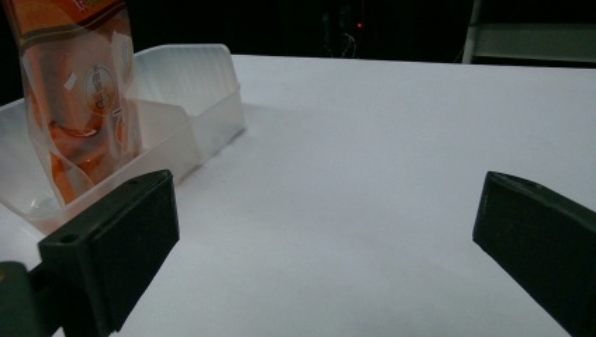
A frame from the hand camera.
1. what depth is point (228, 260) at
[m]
0.214
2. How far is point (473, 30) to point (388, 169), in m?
1.471
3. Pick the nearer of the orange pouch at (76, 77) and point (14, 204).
orange pouch at (76, 77)
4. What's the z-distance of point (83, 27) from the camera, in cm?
19.0
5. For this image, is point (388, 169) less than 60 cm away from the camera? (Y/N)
Y.
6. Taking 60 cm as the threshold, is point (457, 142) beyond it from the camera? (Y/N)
N.
